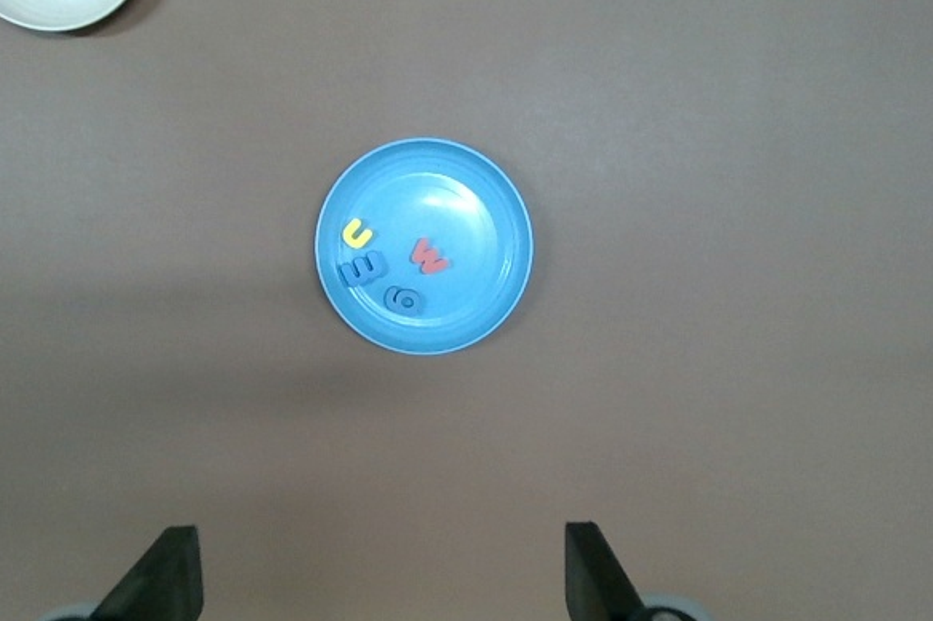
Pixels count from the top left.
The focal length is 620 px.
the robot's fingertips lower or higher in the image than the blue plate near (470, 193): Lower.
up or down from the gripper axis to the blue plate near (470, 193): Up.
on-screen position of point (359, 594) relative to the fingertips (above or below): Below.
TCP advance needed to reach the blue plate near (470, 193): 419 millimetres.
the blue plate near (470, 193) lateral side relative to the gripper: Right.
